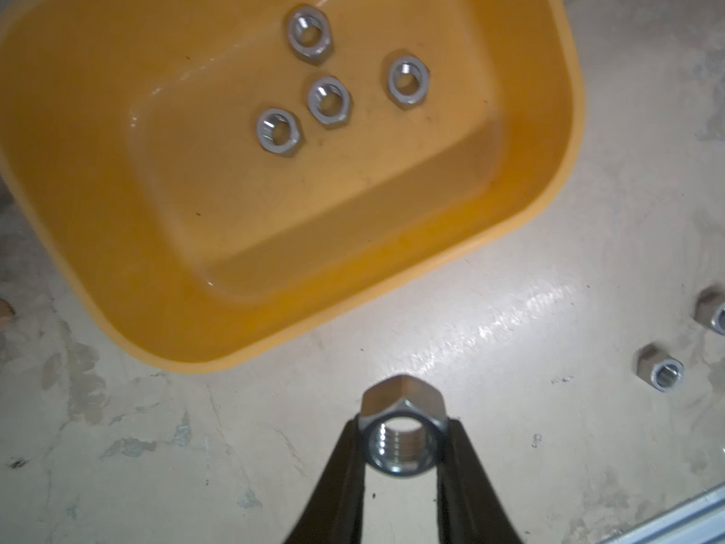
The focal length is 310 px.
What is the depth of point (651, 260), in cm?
21.5
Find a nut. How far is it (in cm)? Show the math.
Pixel: (403, 416)
Endpoints: (361, 435), (446, 415)
Size in the image = √((446 - 361)² + (435 - 415)²) = 87 px
Real size ≈ 2.4 cm
Distance = focal length × real size / size in the image = 310 × 2.4 / 87 = 8.6 cm
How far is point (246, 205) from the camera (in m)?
0.189
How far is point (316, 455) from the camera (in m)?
0.228
